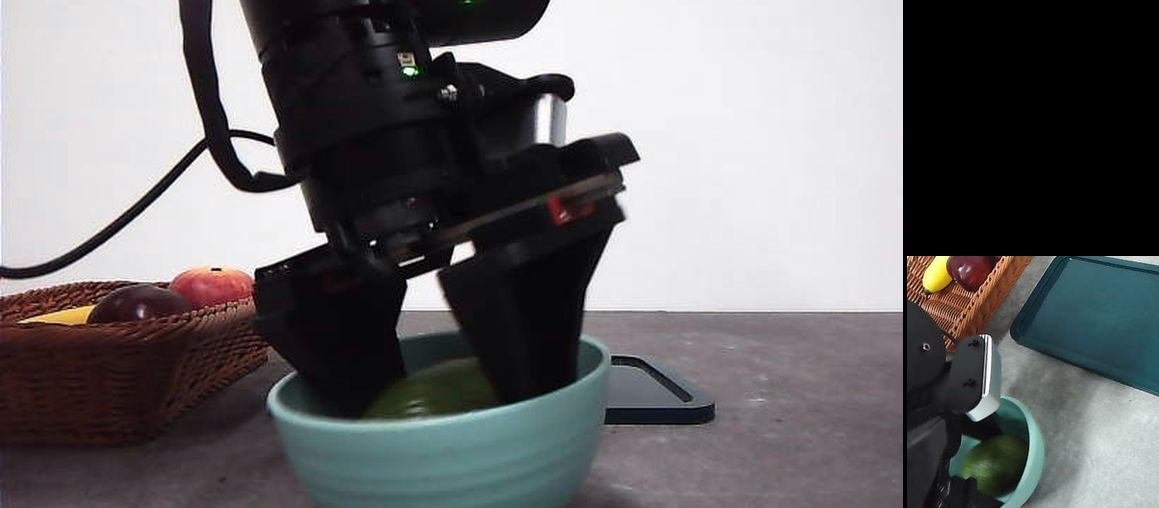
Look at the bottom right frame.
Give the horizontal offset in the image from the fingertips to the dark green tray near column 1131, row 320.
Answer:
Right: 6.9 centimeters
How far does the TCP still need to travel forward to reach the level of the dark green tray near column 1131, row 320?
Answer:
30.4 centimeters
